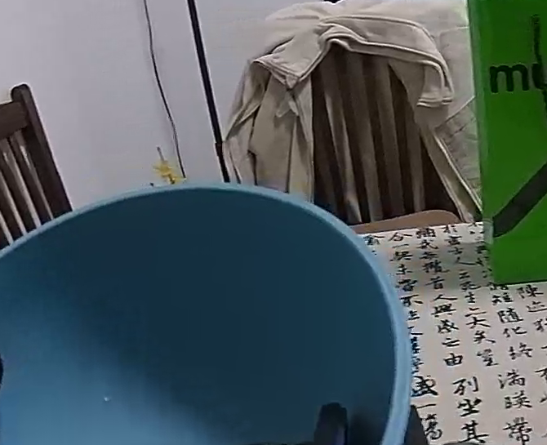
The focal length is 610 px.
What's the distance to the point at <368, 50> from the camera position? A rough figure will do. about 127 cm
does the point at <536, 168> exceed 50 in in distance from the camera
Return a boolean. false
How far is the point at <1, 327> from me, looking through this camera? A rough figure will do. about 18 cm
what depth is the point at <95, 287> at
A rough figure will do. about 19 cm
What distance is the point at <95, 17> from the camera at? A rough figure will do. about 170 cm
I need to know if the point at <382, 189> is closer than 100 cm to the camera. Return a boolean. false
